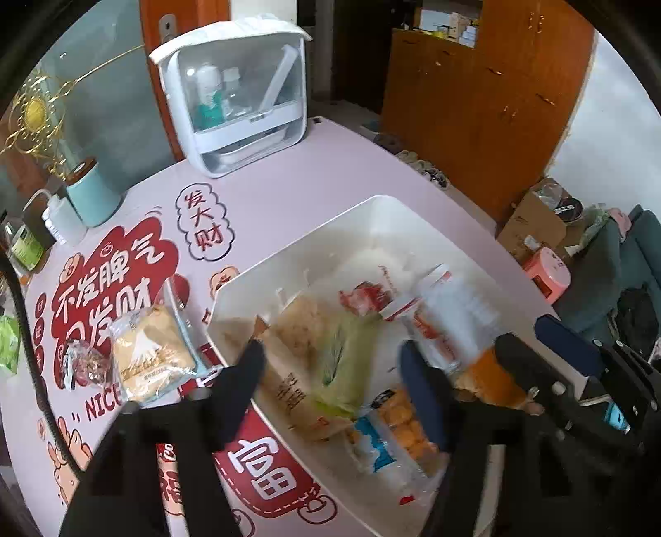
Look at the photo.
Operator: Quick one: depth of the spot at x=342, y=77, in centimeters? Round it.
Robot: 236 centimeters from the camera.
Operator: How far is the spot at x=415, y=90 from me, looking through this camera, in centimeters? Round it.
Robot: Its depth is about 142 centimeters.
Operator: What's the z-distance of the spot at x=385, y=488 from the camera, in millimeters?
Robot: Its depth is about 188 millimeters.
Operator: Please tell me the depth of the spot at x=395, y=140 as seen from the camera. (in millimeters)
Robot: Maybe 1818 millimeters.
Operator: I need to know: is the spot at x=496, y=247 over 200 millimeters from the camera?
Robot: yes
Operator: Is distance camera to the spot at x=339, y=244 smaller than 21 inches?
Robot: yes
